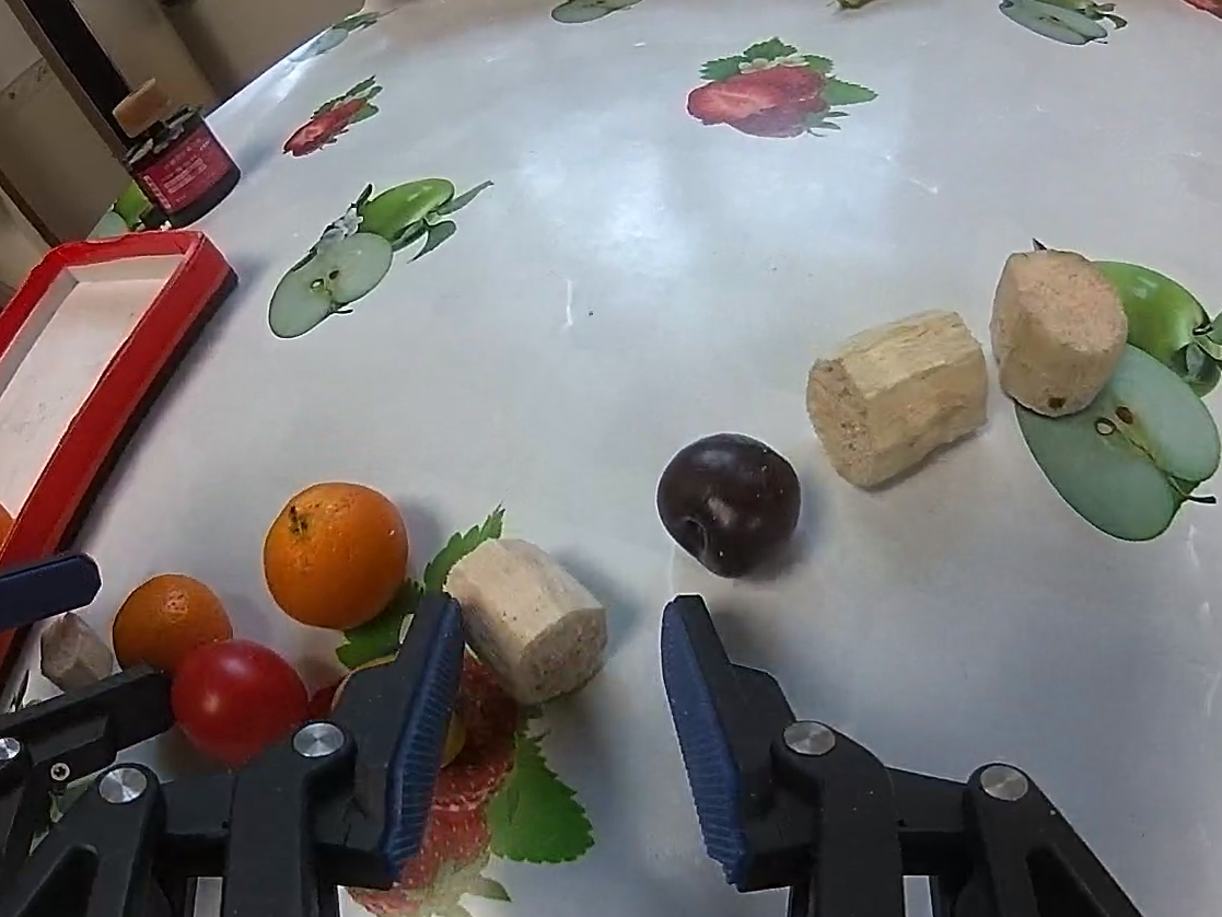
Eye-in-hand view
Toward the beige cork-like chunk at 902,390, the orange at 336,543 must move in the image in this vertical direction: up.
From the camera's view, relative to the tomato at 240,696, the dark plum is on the right.
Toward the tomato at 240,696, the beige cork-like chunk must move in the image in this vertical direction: down.
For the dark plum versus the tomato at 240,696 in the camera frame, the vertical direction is up.
